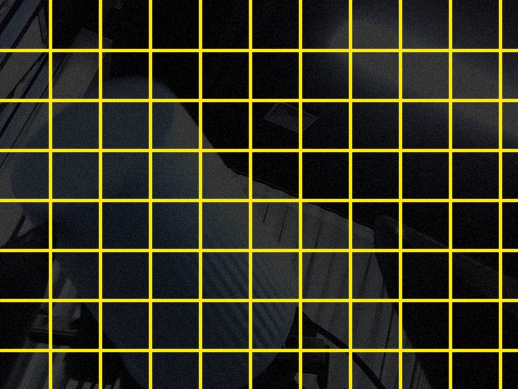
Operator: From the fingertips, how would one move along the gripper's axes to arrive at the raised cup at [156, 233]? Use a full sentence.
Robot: The displacement from the fingertips to the raised cup at [156, 233] in the end-effector frame is 1.7 centimeters left, 0.0 centimeters up and 0.0 centimeters back.
